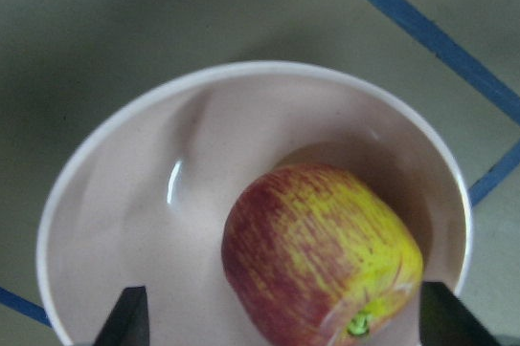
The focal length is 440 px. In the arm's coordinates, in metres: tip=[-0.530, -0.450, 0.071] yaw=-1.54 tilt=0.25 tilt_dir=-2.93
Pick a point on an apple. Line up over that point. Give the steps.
Apple: at (320, 258)
Going straight down, the gripper lands at: (280, 294)
Gap right in the image ≈ 0.013 m
Gap up in the image ≈ 0.016 m
Image right, in the arm's axes = (cos(yaw), sin(yaw)) = (cos(-1.54), sin(-1.54)) = (0.031, -1.000)
Image up, in the arm's axes = (-sin(yaw), cos(yaw)) = (1.000, 0.031)
Move = gap right × image right + gap up × image up = 0.013 × (0.031, -1.000) + 0.016 × (1.000, 0.031) = (0.016, -0.013) m
Target = tip + move = (-0.530, -0.450) + (0.016, -0.013) = (-0.514, -0.463) m
Distance to move = √(0.016² + (-0.013)²) = 0.021 m
Lined up to begin with (within 0.02 m)? 0.021 ≥ 0.02, so no
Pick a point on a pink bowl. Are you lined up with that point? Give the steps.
Pink bowl: at (127, 220)
Going straight down, the gripper lands at: (280, 294)
Gap right in the image ≈ -0.063 m
Gap up in the image ≈ 0.006 m
Image right, in the arm's axes = (cos(yaw), sin(yaw)) = (cos(-1.54), sin(-1.54)) = (0.031, -1.000)
Image up, in the arm's axes = (-sin(yaw), cos(yaw)) = (1.000, 0.031)
Move = gap right × image right + gap up × image up = -0.063 × (0.031, -1.000) + 0.006 × (1.000, 0.031) = (0.004, 0.063) m
Target = tip + move = (-0.530, -0.450) + (0.004, 0.063) = (-0.526, -0.387) m
Distance to move = √(0.004² + 0.063²) = 0.063 m
Lined up (within 0.02 m)? 0.063 ≥ 0.02, so no
